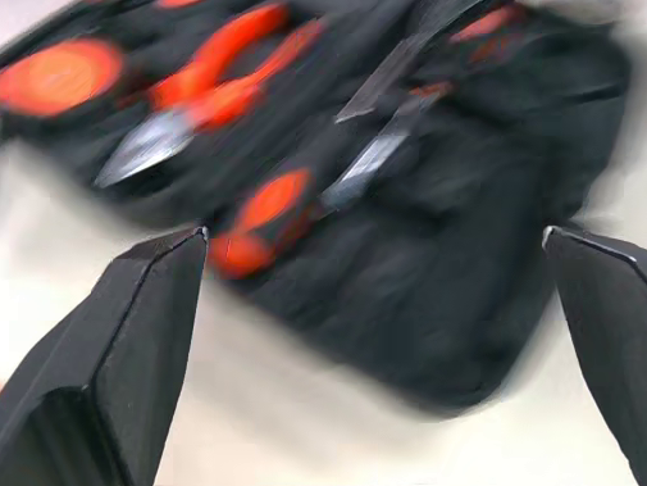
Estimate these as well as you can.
farther object (pixel column 395, row 336 | the black tool case near column 350, row 154) = The black tool case near column 350, row 154.
farther object (pixel column 595, row 286 | pixel column 487, row 314) = Pixel column 487, row 314.
farther object (pixel column 319, row 123 | pixel column 278, row 269) = Pixel column 319, row 123.
farther object (pixel column 542, row 100 | pixel column 382, row 452) = Pixel column 542, row 100.
the black tool case near column 350, row 154 → pixel column 595, row 286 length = 159 mm.
